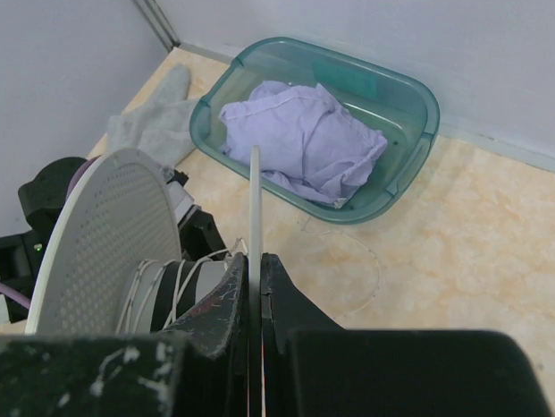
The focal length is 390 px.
Query: The grey cloth near (151,128) or the purple cloth near (322,148), which one's closer? Reply in plain English.
Result: The purple cloth, I think.
Query: The purple cloth near (322,148) — how wide is it in reality? In inches, please. Roughly is fine. Reply in plain English.
Result: It measures about 7 inches.
Query: Estimate the real-world distance between the grey cloth near (151,128) and the purple cloth near (322,148). In inches, please. Roughly is fine. Reply in plain English.
Result: Just about 15 inches.
